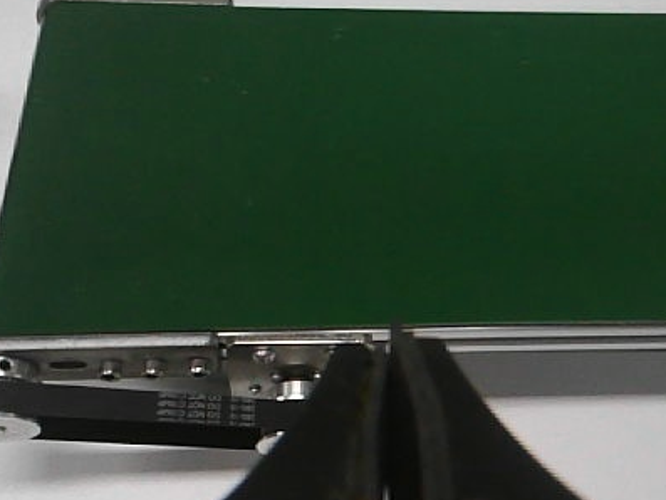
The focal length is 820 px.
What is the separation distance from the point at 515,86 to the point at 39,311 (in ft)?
0.667

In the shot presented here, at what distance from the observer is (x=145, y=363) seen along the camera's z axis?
28.4 cm

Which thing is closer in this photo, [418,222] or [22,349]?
[22,349]

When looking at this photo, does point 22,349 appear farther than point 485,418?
Yes

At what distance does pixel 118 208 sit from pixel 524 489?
0.249 m

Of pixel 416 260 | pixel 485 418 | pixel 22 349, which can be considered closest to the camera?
pixel 485 418

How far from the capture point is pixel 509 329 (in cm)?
28.8

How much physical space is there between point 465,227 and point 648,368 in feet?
0.384

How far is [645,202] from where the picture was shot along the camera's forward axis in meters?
0.314

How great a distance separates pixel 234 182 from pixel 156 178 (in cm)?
2.8

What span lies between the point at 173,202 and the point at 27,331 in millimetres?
66

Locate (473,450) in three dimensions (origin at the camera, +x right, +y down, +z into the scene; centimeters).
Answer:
(1.5, 2.1, 8.6)

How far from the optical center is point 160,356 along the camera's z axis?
282mm

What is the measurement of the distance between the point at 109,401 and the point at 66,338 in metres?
0.025

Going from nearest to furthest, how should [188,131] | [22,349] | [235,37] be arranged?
[22,349] < [188,131] < [235,37]

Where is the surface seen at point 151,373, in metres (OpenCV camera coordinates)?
(-0.060, 0.041, 0.283)

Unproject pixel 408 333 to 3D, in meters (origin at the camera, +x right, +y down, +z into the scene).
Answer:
(0.024, 0.027, 0.266)

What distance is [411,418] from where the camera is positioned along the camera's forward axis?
98 mm

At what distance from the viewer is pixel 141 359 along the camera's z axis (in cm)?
28.3

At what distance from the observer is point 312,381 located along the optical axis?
0.310 meters

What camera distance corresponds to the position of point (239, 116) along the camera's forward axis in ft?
1.073

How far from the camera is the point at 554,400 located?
346mm
